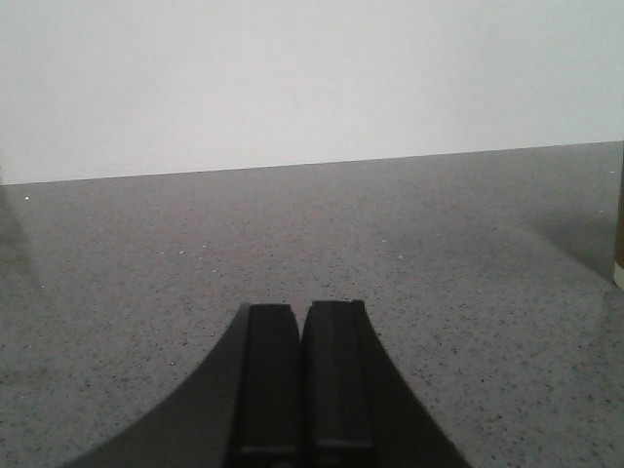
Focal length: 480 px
Relative to the camera, the spot at pixel (68,291) sits at a depth of 385 millimeters.
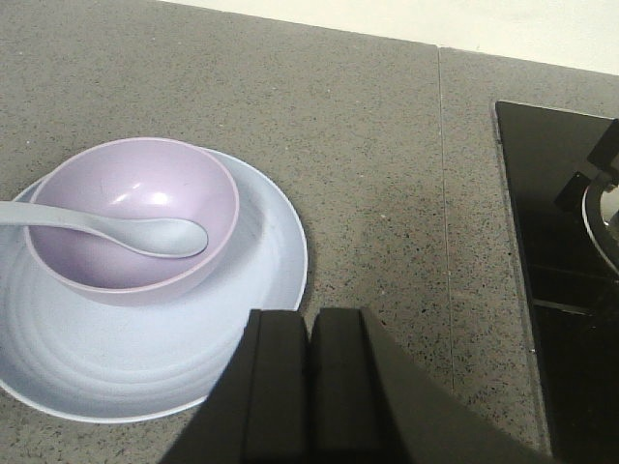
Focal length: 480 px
Relative to the camera, the spot at pixel (490,352) sits at a depth of 346 millimeters.
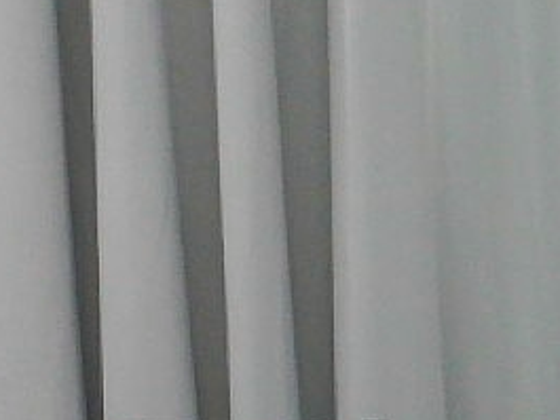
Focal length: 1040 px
Relative to the camera, the spot at pixel (487,3) sits at a depth of 745 millimeters.
